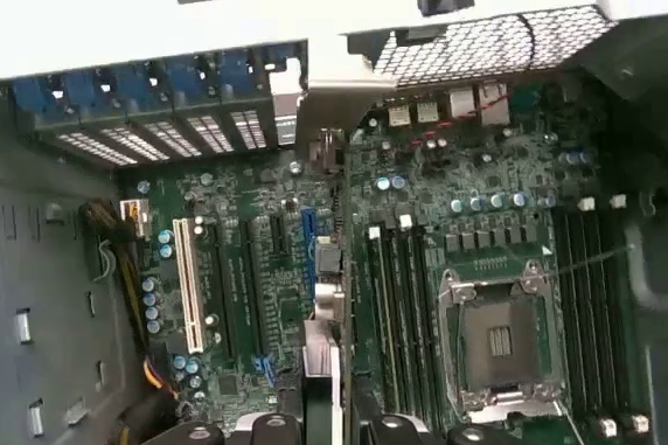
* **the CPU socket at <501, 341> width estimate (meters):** 0.08
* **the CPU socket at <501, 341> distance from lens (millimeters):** 302
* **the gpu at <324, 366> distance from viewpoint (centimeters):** 14
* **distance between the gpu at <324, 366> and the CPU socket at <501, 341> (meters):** 0.21
